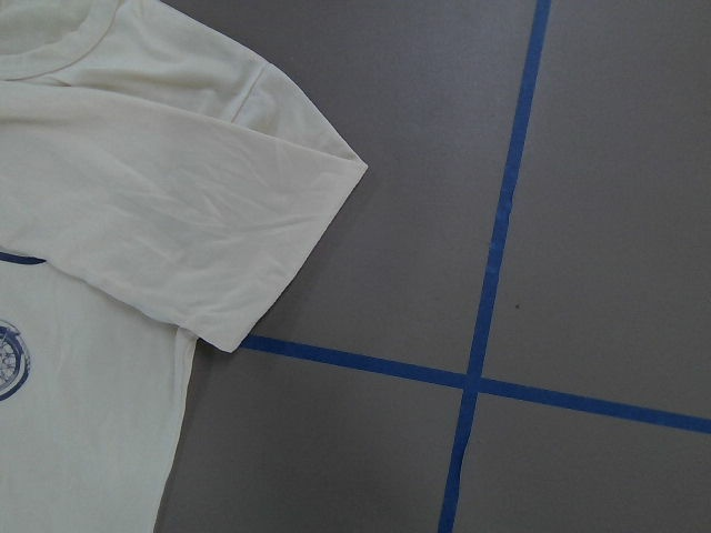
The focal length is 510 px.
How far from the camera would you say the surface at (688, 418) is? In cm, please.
35.1 cm
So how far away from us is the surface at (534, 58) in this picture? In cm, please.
35.9 cm
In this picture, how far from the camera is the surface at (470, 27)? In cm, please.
35.9 cm
